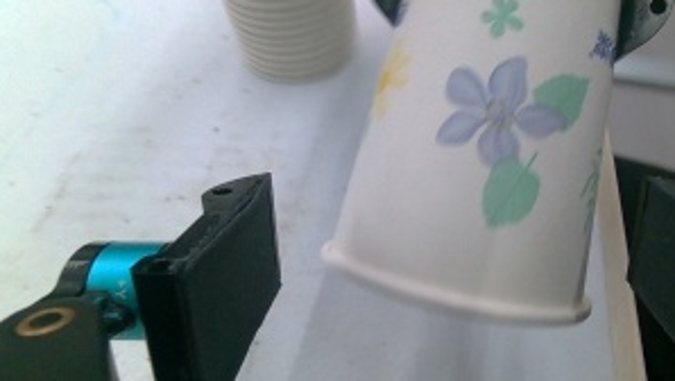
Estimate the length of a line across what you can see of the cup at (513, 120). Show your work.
True span: about 5.2 cm
Edges: (373, 106), (603, 130)
Span in pixels = sqrt((603 - 373)^2 + (130 - 106)^2) = 231 px
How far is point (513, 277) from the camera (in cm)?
9.9
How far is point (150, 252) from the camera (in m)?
0.080
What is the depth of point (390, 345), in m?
0.196
